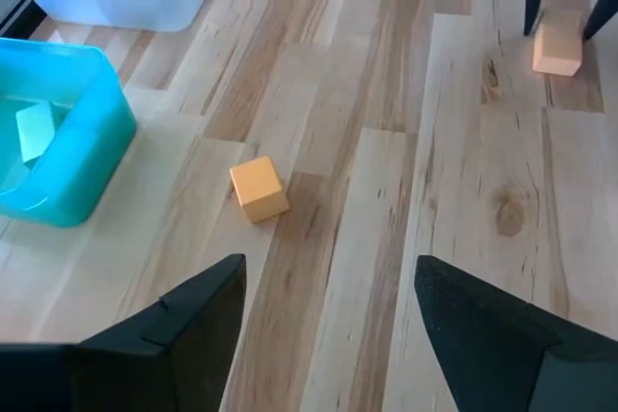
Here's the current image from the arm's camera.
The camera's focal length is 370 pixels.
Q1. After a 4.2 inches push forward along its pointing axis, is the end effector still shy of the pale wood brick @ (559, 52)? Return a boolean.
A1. true

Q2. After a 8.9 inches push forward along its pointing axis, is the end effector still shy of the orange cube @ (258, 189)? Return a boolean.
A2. false

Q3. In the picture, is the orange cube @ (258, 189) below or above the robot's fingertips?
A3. above

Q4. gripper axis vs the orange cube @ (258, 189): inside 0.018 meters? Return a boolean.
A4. false

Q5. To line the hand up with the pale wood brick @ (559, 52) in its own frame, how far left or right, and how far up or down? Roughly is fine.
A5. 19 centimeters right / 7 centimeters up

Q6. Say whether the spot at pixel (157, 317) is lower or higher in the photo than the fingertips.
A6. lower

